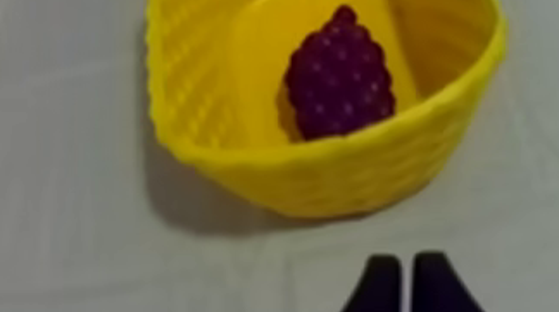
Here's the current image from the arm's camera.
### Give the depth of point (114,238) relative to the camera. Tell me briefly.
Relative to the camera, point (114,238) sits at a depth of 0.456 metres.

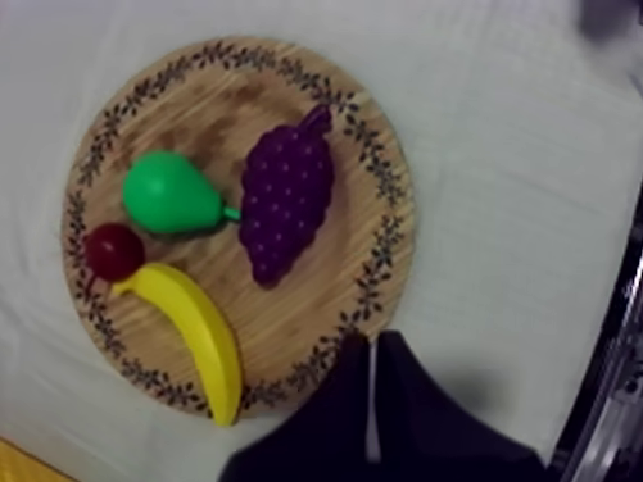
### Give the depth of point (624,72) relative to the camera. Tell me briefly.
Relative to the camera, point (624,72) sits at a depth of 0.364 metres.

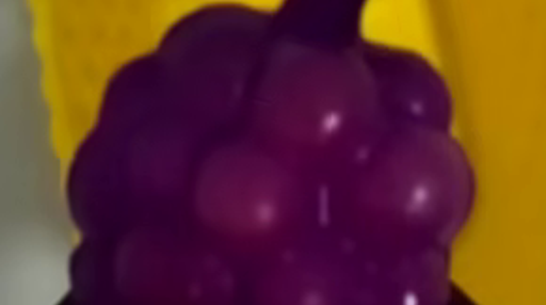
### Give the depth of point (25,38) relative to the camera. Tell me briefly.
Relative to the camera, point (25,38) sits at a depth of 0.360 metres.

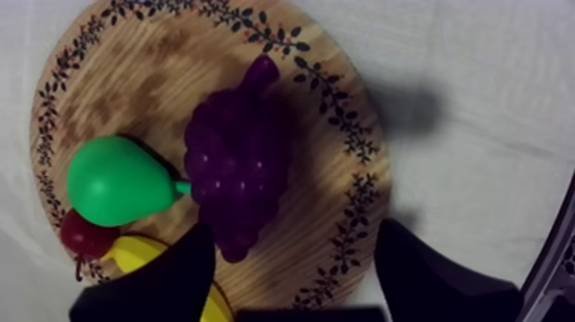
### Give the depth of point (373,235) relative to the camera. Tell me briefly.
Relative to the camera, point (373,235) sits at a depth of 0.232 metres.

